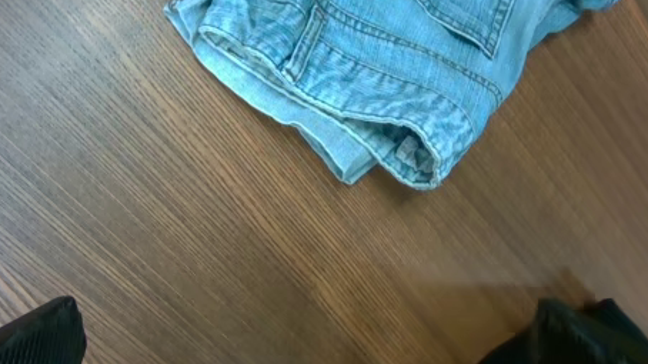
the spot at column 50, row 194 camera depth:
26.7 cm
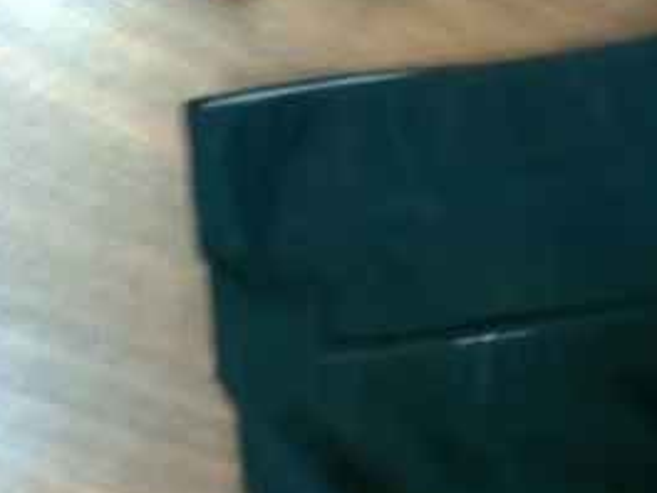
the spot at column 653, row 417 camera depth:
30.8 cm
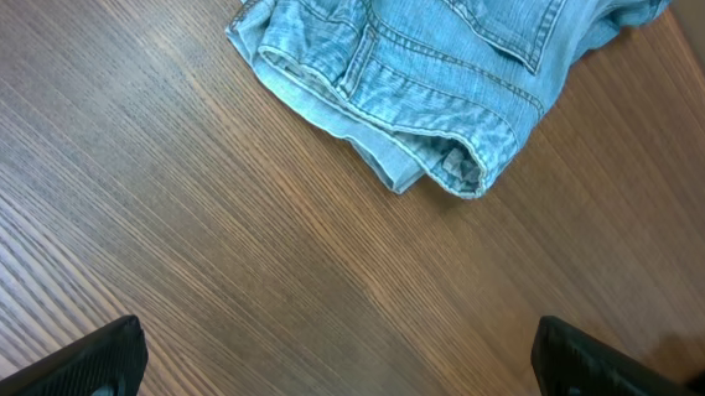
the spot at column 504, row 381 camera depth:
35.0 cm
